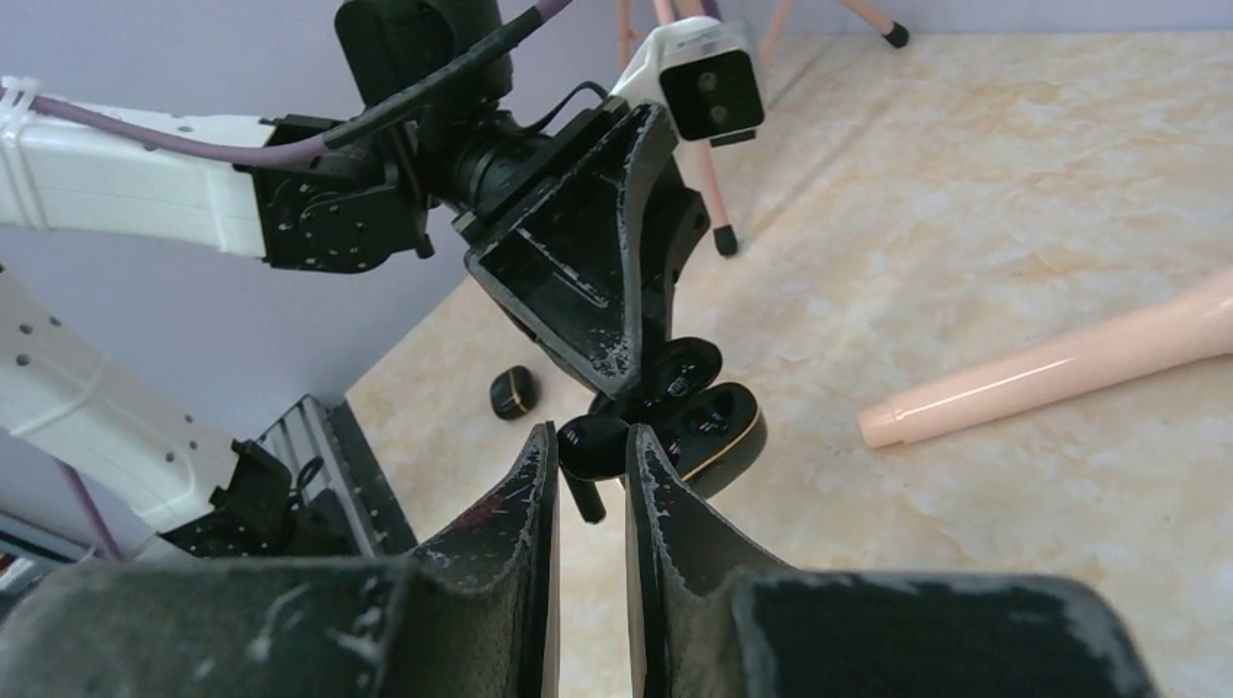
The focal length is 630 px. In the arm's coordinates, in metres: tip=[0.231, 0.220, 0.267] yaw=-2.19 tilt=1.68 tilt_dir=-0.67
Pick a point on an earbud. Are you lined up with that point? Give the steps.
Earbud: at (579, 441)
Spot straight below the gripper: (600, 439)
Offset right in the image ≈ -0.003 m
Offset up in the image ≈ -0.003 m
Image right, in the arm's axes = (cos(yaw), sin(yaw)) = (cos(-2.19), sin(-2.19)) = (-0.580, -0.814)
Image up, in the arm's axes = (-sin(yaw), cos(yaw)) = (0.814, -0.580)
Move = offset right × image right + offset up × image up = -0.003 × (-0.580, -0.814) + (-0.003) × (0.814, -0.580) = (-0.001, 0.004) m
New position = tip + move = (0.231, 0.220) + (-0.001, 0.004) = (0.230, 0.224) m
Length of the move = √((-0.001)² + 0.004²) = 0.004 m
Lined up (within 0.02 m)? 0.004 < 0.02, so yes
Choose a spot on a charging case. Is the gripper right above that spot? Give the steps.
Charging case: at (708, 422)
Spot straight below the gripper: (600, 439)
Offset right in the image ≈ 0.011 m
Offset up in the image ≈ 0.043 m
Image right, in the arm's axes = (cos(yaw), sin(yaw)) = (cos(-2.19), sin(-2.19)) = (-0.580, -0.814)
Image up, in the arm's axes = (-sin(yaw), cos(yaw)) = (0.814, -0.580)
Move = offset right × image right + offset up × image up = 0.011 × (-0.580, -0.814) + 0.043 × (0.814, -0.580) = (0.029, -0.034) m
New position = tip + move = (0.231, 0.220) + (0.029, -0.034) = (0.260, 0.186) m
Length of the move = √(0.029² + (-0.034)²) = 0.045 m
Lined up (within 0.02 m)? 0.045 ≥ 0.02, so no
